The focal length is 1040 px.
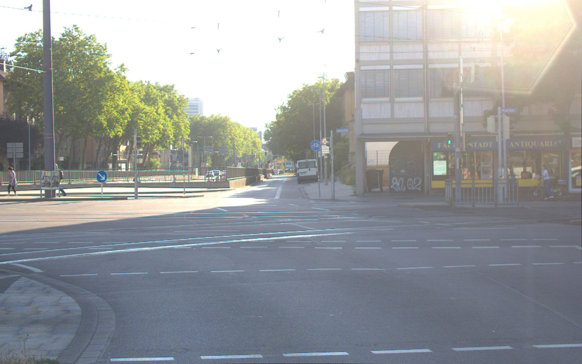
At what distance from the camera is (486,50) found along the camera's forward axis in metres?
54.6

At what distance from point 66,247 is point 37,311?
9.22 metres

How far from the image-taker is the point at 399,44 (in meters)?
55.0

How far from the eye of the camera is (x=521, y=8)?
48853 mm

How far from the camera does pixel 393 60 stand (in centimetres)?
5507

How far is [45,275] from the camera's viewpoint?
48.3 feet

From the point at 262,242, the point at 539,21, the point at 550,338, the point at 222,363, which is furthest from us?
the point at 539,21

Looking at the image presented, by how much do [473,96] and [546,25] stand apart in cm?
721

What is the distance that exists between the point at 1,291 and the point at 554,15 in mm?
41873

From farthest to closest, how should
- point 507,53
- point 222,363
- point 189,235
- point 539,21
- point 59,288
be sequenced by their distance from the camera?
point 507,53
point 539,21
point 189,235
point 59,288
point 222,363

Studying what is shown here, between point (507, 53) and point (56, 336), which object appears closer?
point (56, 336)

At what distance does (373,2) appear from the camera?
55.2m

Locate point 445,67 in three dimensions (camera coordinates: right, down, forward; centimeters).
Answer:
(826, -582, 5476)

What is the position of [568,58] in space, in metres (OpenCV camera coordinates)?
(14.60, -6.20, 54.22)

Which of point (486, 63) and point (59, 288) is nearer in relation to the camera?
point (59, 288)

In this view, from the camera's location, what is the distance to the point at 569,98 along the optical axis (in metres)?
49.8

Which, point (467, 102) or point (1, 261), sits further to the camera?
point (467, 102)

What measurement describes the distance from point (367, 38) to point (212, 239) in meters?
35.3

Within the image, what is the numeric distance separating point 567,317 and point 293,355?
11.6 ft

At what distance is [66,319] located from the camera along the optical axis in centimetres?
1024

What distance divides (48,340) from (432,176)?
168ft

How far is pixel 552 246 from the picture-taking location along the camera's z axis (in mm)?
18755

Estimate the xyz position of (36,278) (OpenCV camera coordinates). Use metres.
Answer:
(-3.43, 1.35, 14.13)
